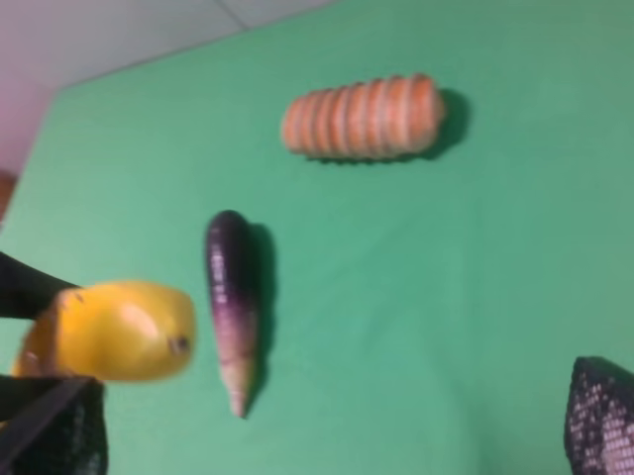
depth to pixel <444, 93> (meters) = 0.474
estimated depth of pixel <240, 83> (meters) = 0.624
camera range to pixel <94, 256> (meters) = 0.639
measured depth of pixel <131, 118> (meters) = 0.707
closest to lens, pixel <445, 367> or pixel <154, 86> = pixel <445, 367>
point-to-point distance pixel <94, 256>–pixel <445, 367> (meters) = 0.410
